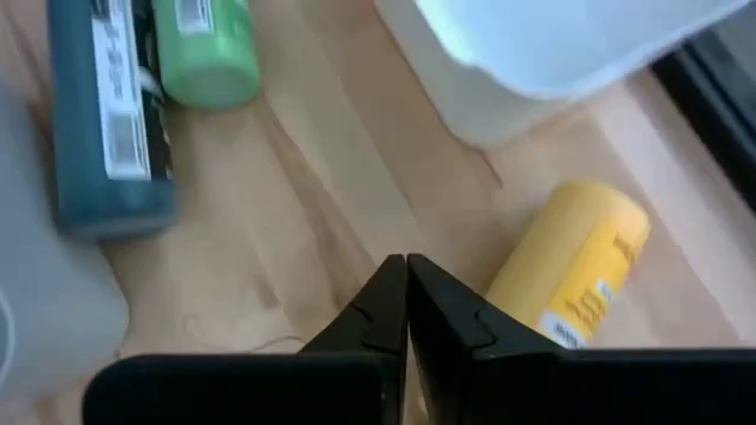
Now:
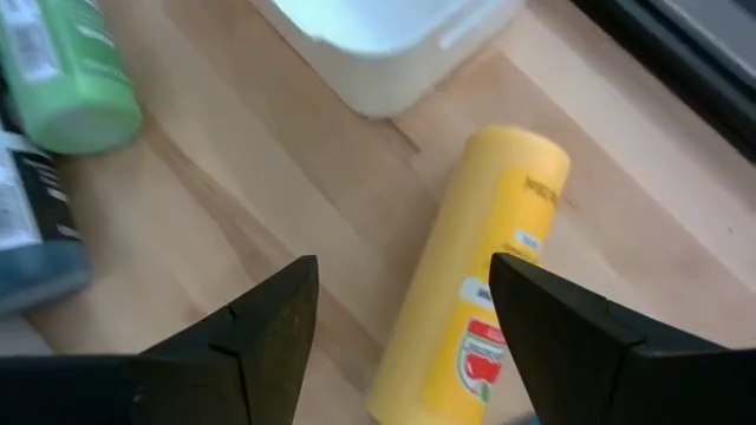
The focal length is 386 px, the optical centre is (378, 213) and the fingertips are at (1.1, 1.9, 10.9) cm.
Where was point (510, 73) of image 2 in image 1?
[597, 137]
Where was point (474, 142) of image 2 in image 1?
[569, 188]
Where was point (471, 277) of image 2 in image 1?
[551, 312]
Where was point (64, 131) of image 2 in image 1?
[192, 84]
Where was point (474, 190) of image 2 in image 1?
[562, 233]
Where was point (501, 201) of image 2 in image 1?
[588, 249]
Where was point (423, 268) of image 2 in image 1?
[493, 293]
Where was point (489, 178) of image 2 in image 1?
[580, 226]
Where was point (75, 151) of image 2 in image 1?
[191, 104]
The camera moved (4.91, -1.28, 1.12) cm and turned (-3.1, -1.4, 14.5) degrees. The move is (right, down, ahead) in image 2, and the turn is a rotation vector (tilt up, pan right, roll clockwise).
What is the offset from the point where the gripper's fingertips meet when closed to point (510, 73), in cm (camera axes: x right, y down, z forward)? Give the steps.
In image 1: (597, 137)
Lens distortion: small
With the camera's turn undone = (597, 137) rotated by (3.1, 1.4, -14.5) degrees = (584, 59)
Disparity in x = 584 - 510 = 74 px
Pixels from centre = 584 - 378 = 206 px
Depth = (focal length · move right - pixels from centre · move ahead) / disparity = (386 · 4.91 - 206 · 1.12) / 74 = (1895.26 - 230.72) / 74 = 1664.54 / 74 = 22.5 cm
Right of the camera ≈ 7.9 cm
Down from the camera ≈ -8.3 cm
From the fingertips = (right, down, depth) - fingertips = (7.9, -8.3, 22.5) - (1.1, 1.9, 10.9) = (6.8, -10.2, 11.6) cm
Between the fingers? no
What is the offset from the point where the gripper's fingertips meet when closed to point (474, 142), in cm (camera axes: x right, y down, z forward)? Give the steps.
In image 1: (569, 188)
Lens distortion: small
With the camera's turn undone = (569, 188) rotated by (3.1, 1.4, -14.5) degrees = (567, 117)
Disparity in x = 567 - 474 = 93 px
Pixels from centre = 567 - 378 = 189 px
Depth = (focal length · move right - pixels from centre · move ahead) / disparity = (386 · 4.91 - 189 · 1.12) / 93 = (1895.26 - 211.68) / 93 = 1683.58 / 93 = 18.1 cm
Right of the camera = (x - centre x) · depth / focal length = (474 - 378) · 18.1 / 386 = 4.5 cm
Down from the camera = (y - centre y) · depth / focal length = (142 - 213) · 18.1 / 386 = -3.3 cm
From the fingertips = (right, down, depth) - fingertips = (4.5, -3.3, 18.1) - (1.1, 1.9, 10.9) = (3.4, -5.2, 7.2) cm
Between the fingers? no
